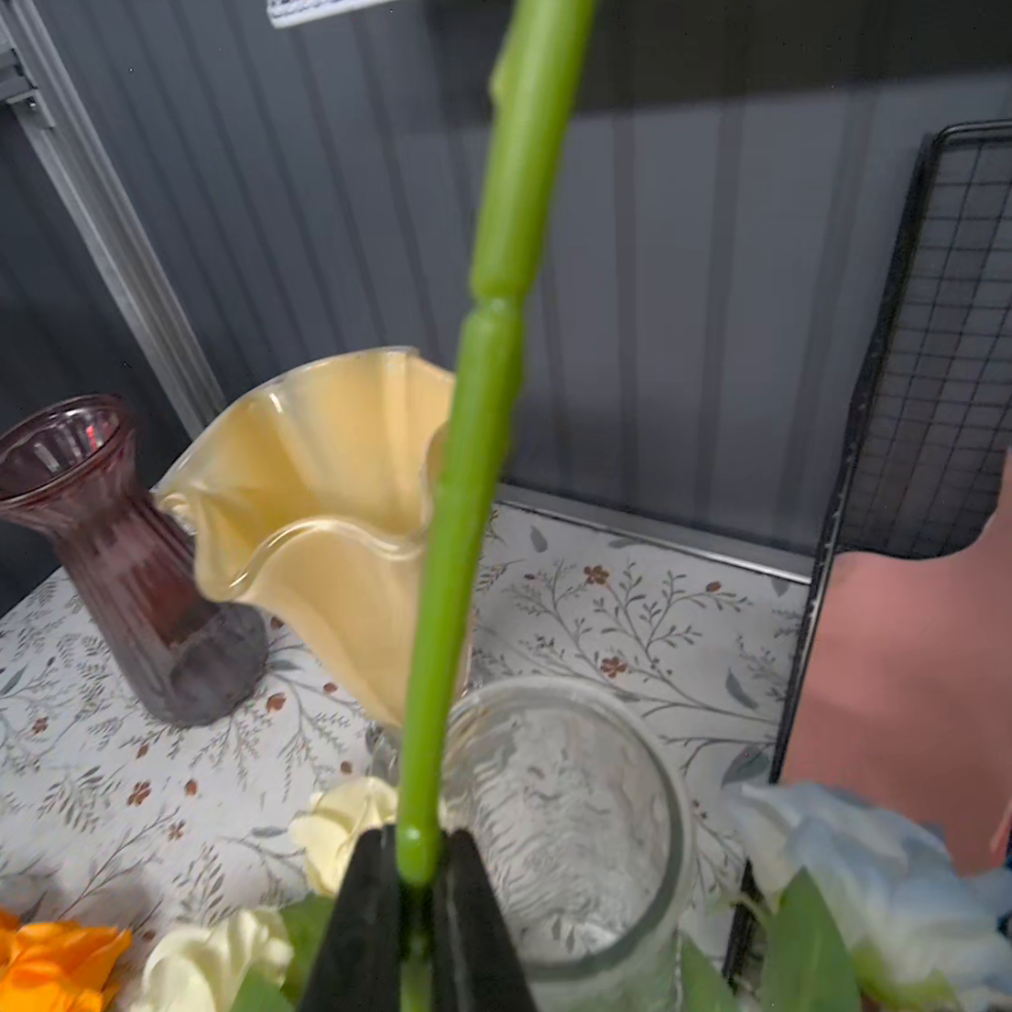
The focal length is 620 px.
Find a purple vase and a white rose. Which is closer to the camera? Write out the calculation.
Purple vase: pixel (123, 584), depth ≈ 36.7 cm
White rose: pixel (196, 966), depth ≈ 29.0 cm
Compare the depths: 29.0 < 36.7
Answer: white rose
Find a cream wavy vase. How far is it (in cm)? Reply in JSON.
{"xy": [299, 485], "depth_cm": 31.4}
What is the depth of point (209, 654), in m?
0.413
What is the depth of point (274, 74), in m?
0.441
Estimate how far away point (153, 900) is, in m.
0.371
